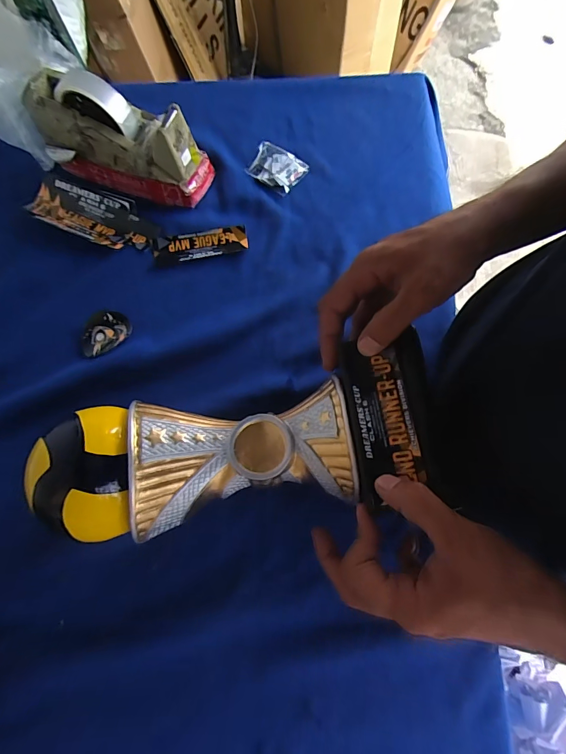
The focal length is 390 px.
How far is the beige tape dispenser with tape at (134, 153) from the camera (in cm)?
49.2
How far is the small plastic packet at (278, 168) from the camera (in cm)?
53.8
